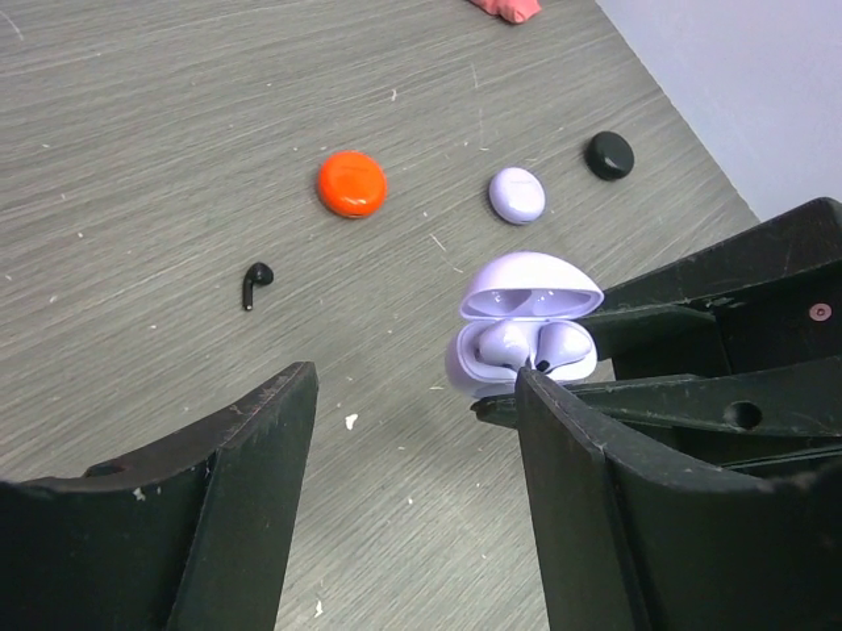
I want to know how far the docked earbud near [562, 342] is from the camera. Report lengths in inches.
6.2 in or so.
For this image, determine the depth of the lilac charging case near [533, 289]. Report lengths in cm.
The lilac charging case near [533, 289] sits about 15.0 cm away.
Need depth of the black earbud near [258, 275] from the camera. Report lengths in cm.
The camera is 32.5 cm from the black earbud near [258, 275].
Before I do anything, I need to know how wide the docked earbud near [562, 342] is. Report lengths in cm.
1.7 cm
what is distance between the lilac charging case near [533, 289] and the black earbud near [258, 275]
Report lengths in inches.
About 8.7 in, straight-line.
